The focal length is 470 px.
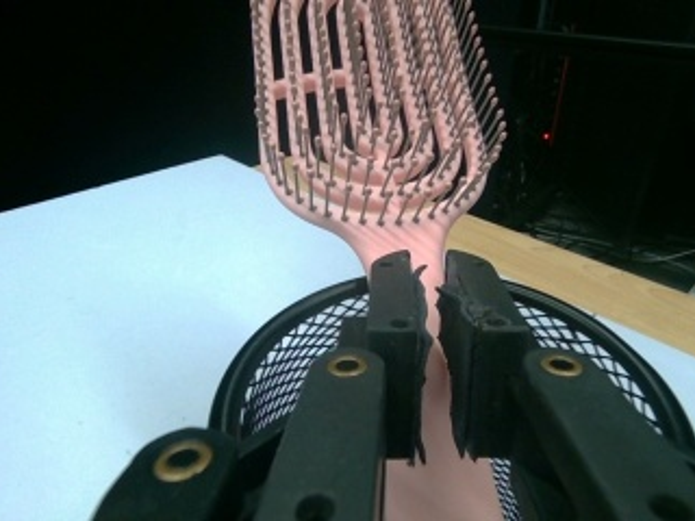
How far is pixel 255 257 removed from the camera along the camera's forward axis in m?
0.330

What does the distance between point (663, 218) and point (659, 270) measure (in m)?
0.205

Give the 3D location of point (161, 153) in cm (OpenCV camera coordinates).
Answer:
(-42.2, -24.7, 112.1)

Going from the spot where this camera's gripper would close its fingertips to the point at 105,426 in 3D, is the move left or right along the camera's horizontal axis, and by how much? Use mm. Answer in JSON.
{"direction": "left", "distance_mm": 122}

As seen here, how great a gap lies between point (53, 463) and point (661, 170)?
5.307 feet

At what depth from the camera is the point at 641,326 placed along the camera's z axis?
27.9 cm

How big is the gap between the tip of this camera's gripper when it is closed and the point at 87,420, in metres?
0.179

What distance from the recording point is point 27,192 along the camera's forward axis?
958 millimetres

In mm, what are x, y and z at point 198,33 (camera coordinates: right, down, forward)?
(-328, -506, 1079)

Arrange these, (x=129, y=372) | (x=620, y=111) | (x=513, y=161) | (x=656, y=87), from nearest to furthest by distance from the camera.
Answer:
(x=129, y=372) < (x=656, y=87) < (x=620, y=111) < (x=513, y=161)

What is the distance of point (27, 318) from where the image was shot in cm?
27.9

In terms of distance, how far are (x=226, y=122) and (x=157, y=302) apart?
1.008m

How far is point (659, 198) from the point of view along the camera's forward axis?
1.454 meters

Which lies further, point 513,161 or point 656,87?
point 513,161

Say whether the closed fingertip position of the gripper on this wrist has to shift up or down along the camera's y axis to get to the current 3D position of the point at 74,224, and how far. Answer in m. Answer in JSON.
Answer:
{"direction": "up", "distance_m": 0.034}

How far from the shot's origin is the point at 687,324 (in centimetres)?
28.0

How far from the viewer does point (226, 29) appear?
1.121m

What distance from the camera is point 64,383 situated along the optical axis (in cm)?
23.4

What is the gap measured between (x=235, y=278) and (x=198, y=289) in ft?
0.075

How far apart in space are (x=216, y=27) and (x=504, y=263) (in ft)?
3.337

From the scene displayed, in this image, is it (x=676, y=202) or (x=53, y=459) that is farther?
(x=676, y=202)

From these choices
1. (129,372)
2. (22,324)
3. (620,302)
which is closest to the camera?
(129,372)

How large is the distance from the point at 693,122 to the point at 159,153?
57.76 inches

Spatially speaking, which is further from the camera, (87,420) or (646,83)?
(646,83)

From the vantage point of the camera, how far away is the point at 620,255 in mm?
1567

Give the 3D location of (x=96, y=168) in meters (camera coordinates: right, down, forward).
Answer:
(-0.521, -0.193, 1.033)

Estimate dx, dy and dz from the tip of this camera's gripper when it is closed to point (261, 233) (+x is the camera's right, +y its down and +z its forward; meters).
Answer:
(-0.082, -0.027, 0.250)
